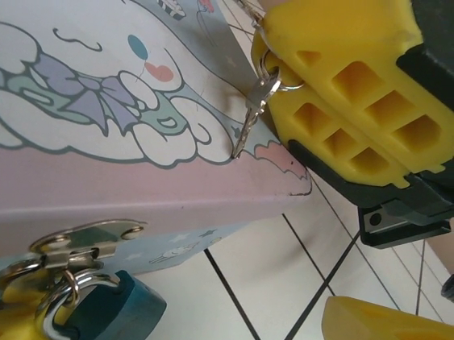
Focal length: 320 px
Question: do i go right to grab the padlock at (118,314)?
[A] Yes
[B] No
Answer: B

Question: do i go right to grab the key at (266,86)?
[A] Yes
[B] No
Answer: A

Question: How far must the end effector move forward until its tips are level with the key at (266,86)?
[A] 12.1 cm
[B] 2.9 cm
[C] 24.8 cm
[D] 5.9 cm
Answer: B

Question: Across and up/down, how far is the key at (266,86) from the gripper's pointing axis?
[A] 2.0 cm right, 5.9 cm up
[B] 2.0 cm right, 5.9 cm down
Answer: A

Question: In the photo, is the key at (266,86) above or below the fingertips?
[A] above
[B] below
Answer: A

